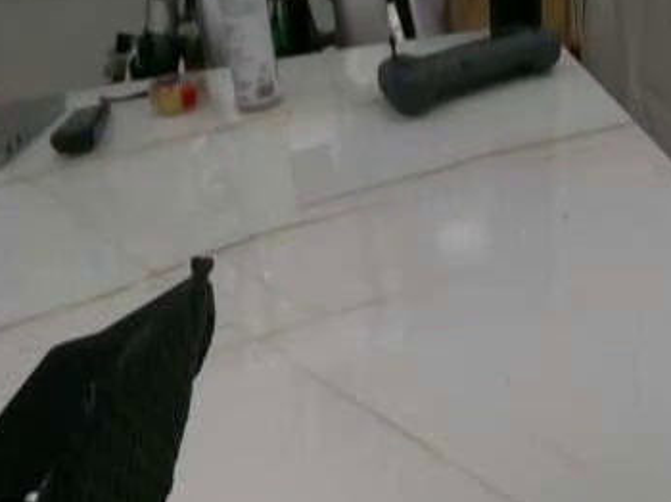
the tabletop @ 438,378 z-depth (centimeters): 34
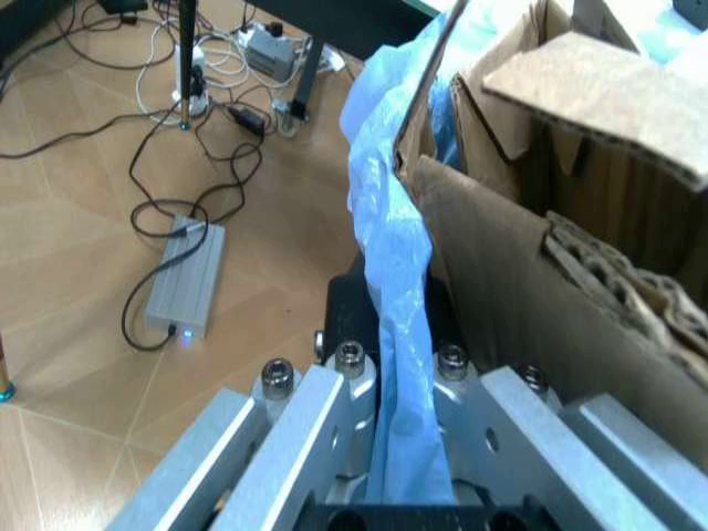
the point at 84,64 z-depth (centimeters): 117
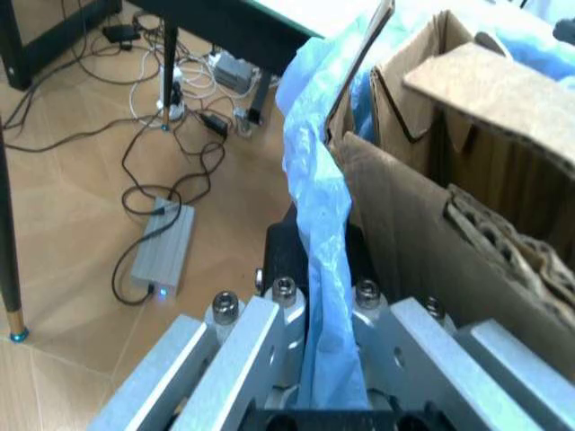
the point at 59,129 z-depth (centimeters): 105
